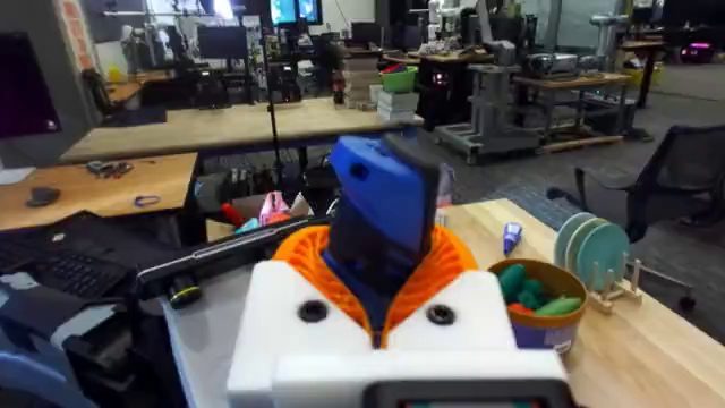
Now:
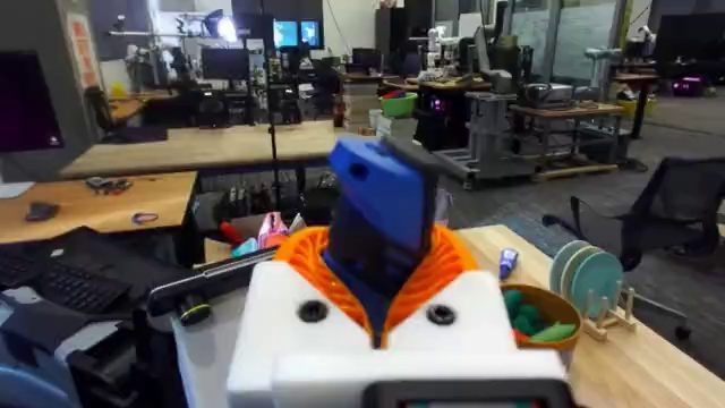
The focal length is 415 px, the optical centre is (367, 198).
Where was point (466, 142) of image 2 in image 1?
[469, 116]
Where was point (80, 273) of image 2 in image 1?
[82, 258]
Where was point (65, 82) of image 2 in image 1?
[59, 65]
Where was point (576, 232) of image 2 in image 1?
[580, 205]
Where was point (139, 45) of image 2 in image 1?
[134, 26]
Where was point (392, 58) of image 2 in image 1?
[392, 31]
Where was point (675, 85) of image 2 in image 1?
[683, 52]
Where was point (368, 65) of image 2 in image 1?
[368, 39]
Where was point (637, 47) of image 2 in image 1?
[644, 12]
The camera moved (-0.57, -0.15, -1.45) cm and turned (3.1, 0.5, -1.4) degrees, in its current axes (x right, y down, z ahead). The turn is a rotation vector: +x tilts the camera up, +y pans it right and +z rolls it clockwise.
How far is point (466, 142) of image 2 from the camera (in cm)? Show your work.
In image 1: (469, 116)
Lens distortion: small
Corrected for the turn = (469, 116) rotated by (-3.1, -0.5, 1.4) degrees = (466, 142)
Parallax in x = 466 - 466 = 0 px, too small to triangulate
Depth ≈ 491.3 cm
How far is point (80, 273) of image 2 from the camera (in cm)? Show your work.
In image 1: (82, 258)
Lens distortion: small
Corrected for the turn = (82, 258) rotated by (-3.1, -0.5, 1.4) degrees = (72, 274)
Parallax in x = 72 - 80 = -8 px, too small to triangulate
Depth ≈ 79.4 cm
